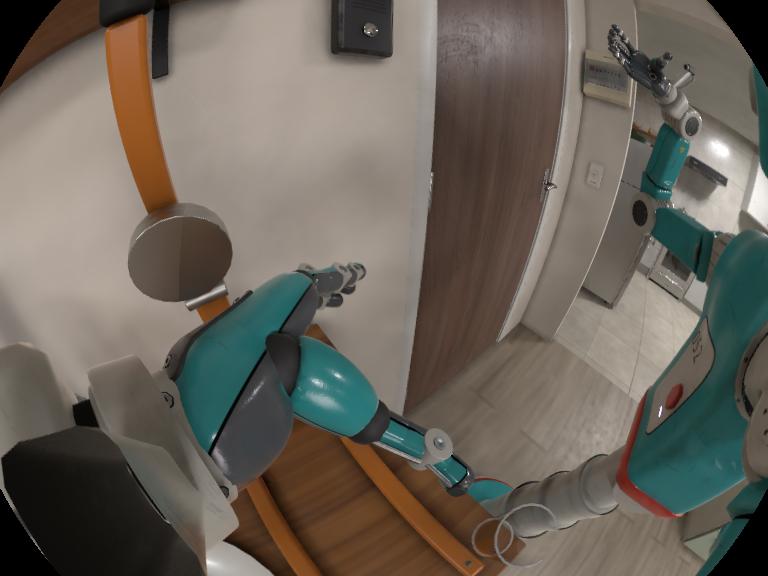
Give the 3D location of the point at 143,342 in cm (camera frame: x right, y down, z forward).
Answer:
(-36.6, 8.3, 27.1)

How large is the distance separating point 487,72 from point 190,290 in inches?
26.90

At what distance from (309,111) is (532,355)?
1684mm

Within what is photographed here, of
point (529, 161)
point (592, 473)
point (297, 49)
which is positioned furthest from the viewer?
point (529, 161)

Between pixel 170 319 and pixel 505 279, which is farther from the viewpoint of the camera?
pixel 505 279

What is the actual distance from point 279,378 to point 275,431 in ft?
0.038

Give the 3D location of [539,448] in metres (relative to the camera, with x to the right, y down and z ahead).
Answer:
(0.767, 0.792, 0.957)

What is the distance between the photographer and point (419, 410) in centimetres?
118.8

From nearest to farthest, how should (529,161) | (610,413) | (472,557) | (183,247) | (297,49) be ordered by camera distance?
(183,247) → (472,557) → (297,49) → (529,161) → (610,413)

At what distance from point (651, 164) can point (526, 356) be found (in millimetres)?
1413

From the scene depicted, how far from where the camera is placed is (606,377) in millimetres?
1218

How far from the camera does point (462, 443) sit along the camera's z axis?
1.035 m

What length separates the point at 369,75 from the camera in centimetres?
29.4

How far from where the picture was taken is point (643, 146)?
3.400 ft

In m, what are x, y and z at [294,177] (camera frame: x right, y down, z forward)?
(-0.123, -0.152, 0.322)

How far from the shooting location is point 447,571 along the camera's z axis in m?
0.159

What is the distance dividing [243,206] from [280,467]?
1.131 feet

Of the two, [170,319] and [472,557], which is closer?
[472,557]

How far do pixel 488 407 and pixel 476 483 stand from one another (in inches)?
19.19

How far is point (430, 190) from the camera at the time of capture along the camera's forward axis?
50.5 cm

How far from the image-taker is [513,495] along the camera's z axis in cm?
44.2

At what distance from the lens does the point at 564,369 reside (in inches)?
51.95

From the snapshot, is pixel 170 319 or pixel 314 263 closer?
pixel 170 319
